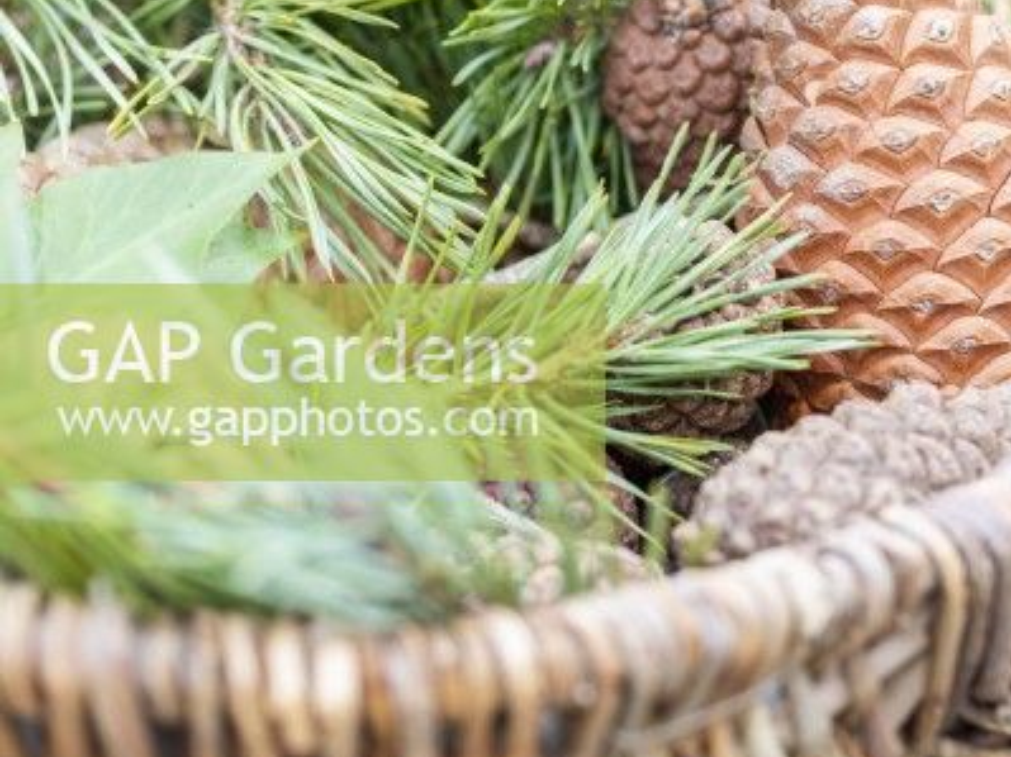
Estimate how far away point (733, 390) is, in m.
1.255
